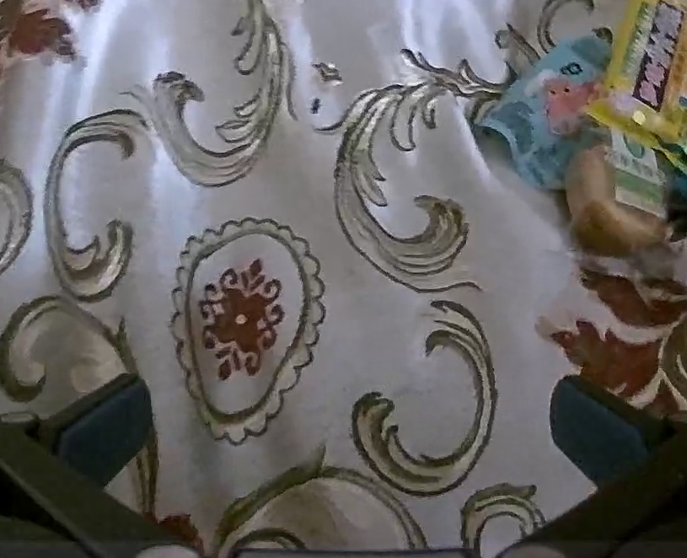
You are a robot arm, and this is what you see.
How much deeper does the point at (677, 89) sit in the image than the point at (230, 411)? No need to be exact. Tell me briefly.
Close to 6 cm.
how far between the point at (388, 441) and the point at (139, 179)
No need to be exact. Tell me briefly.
Close to 13 cm.
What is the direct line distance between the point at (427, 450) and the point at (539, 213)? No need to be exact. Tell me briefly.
Around 11 cm, point to point.
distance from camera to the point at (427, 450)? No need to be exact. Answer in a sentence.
The point at (427, 450) sits about 19 cm away.
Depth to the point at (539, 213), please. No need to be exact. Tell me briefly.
Looks like 24 cm.
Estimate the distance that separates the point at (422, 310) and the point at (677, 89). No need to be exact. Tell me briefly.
Roughly 17 cm.
